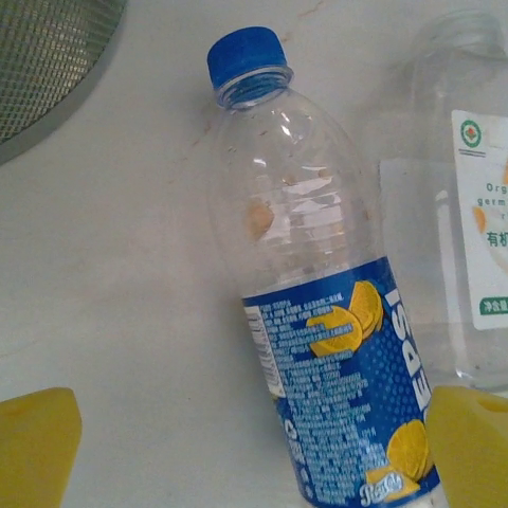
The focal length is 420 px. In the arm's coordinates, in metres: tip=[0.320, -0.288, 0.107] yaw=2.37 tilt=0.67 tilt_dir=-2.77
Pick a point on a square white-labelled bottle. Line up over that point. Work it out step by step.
Square white-labelled bottle: pixel (500, 212)
Going straight down, the gripper lands at: (190, 366)
Error right in the picture ≈ 0.114 m
Error up in the picture ≈ 0.061 m
Picture right, in the arm's axes = (cos(yaw), sin(yaw)) = (cos(2.37), sin(2.37)) = (-0.717, 0.697)
Picture up, in the arm's axes = (-sin(yaw), cos(yaw)) = (-0.697, -0.717)
Move = error right × picture right + error up × picture up = 0.114 × (-0.717, 0.697) + 0.061 × (-0.697, -0.717) = (-0.124, 0.036) m
New position = tip + move = (0.320, -0.288) + (-0.124, 0.036) = (0.196, -0.252) m
Distance to move = √((-0.124)² + 0.036²) = 0.129 m
Lined up to begin with (within 0.02 m)? 0.129 ≥ 0.02, so no
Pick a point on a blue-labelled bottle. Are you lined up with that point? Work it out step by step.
Blue-labelled bottle: pixel (330, 319)
Going straight down, the gripper lands at: (190, 366)
Error right in the picture ≈ 0.036 m
Error up in the picture ≈ 0.019 m
Picture right, in the arm's axes = (cos(yaw), sin(yaw)) = (cos(2.37), sin(2.37)) = (-0.717, 0.697)
Picture up, in the arm's axes = (-sin(yaw), cos(yaw)) = (-0.697, -0.717)
Move = error right × picture right + error up × picture up = 0.036 × (-0.717, 0.697) + 0.019 × (-0.697, -0.717) = (-0.039, 0.011) m
New position = tip + move = (0.320, -0.288) + (-0.039, 0.011) = (0.281, -0.277) m
Distance to move = √((-0.039)² + 0.011²) = 0.041 m
Lined up (within 0.02 m)? 0.041 ≥ 0.02, so no
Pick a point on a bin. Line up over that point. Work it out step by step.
Bin: pixel (3, 95)
Going straight down, the gripper lands at: (190, 366)
Error right in the picture ≈ -0.072 m
Error up in the picture ≈ 0.099 m
Picture right, in the arm's axes = (cos(yaw), sin(yaw)) = (cos(2.37), sin(2.37)) = (-0.717, 0.697)
Picture up, in the arm's axes = (-sin(yaw), cos(yaw)) = (-0.697, -0.717)
Move = error right × picture right + error up × picture up = -0.072 × (-0.717, 0.697) + 0.099 × (-0.697, -0.717) = (-0.017, -0.121) m
New position = tip + move = (0.320, -0.288) + (-0.017, -0.121) = (0.303, -0.409) m
Distance to move = √((-0.017)² + (-0.121)²) = 0.122 m
Lined up to begin with (within 0.02 m)? 0.122 ≥ 0.02, so no
